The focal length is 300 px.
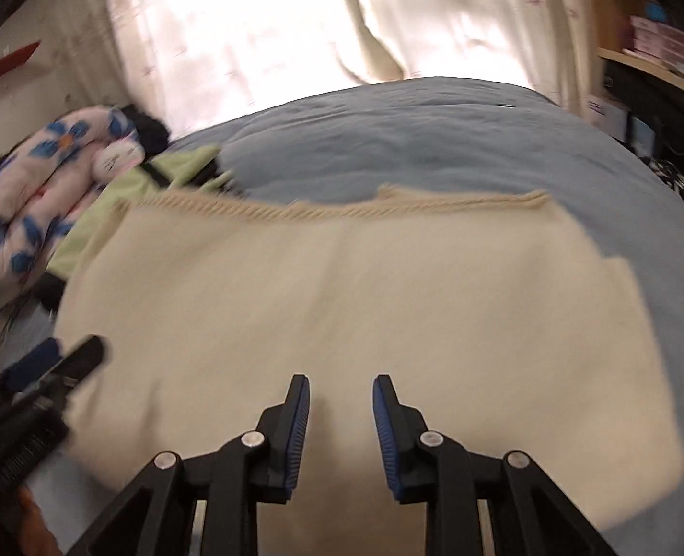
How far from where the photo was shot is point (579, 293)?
17.4 cm

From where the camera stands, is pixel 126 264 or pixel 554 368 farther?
pixel 126 264

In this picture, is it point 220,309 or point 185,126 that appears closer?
point 220,309

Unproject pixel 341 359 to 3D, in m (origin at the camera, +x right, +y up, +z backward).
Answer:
(0.000, -0.047, -0.167)

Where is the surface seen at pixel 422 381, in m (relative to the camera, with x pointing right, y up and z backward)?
(0.045, -0.056, -0.151)

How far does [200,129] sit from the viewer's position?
3.392 feet

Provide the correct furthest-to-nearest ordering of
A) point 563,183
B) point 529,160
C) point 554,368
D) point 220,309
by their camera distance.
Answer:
point 529,160
point 563,183
point 220,309
point 554,368

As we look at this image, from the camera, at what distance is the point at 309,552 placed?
9.1cm

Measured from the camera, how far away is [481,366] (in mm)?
154

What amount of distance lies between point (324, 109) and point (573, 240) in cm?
70.0

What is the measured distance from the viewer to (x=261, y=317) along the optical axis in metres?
0.20

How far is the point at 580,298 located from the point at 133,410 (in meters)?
0.35

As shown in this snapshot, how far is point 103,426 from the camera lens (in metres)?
0.15

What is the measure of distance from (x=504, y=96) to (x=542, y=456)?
2.815ft

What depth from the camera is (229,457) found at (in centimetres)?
6.2

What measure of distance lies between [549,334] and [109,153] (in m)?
1.04

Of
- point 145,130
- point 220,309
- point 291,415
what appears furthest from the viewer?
point 145,130

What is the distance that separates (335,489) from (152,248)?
276 mm

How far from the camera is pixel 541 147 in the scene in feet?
1.23

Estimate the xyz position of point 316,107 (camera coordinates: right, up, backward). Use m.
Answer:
(-0.074, 0.503, -0.756)

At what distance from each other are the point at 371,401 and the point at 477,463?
8.7 centimetres

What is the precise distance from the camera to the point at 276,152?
0.51 metres

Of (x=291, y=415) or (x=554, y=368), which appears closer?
(x=291, y=415)
